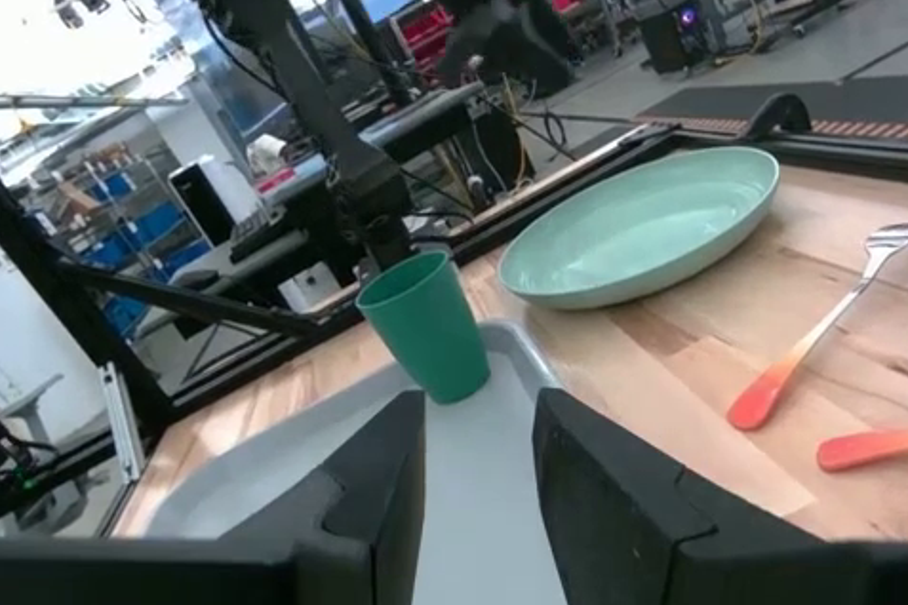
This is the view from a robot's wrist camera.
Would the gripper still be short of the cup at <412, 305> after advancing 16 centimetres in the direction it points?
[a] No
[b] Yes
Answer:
[b] Yes
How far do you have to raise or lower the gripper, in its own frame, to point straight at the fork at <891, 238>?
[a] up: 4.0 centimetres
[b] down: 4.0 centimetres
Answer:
[b] down: 4.0 centimetres
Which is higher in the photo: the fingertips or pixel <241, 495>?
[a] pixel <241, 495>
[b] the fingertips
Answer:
[b] the fingertips
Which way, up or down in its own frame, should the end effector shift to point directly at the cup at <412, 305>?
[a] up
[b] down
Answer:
[b] down
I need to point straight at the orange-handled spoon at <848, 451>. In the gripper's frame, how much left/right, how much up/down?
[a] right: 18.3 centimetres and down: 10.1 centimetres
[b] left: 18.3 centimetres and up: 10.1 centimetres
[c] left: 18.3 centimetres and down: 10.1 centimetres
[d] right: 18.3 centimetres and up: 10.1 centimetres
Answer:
[a] right: 18.3 centimetres and down: 10.1 centimetres
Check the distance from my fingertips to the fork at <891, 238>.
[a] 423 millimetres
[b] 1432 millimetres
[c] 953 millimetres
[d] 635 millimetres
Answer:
[a] 423 millimetres
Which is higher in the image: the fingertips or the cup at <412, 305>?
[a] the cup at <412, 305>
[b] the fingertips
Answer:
[a] the cup at <412, 305>
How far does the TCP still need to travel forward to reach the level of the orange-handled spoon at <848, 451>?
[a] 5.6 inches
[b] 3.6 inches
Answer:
[a] 5.6 inches
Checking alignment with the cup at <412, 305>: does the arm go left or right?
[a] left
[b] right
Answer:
[a] left
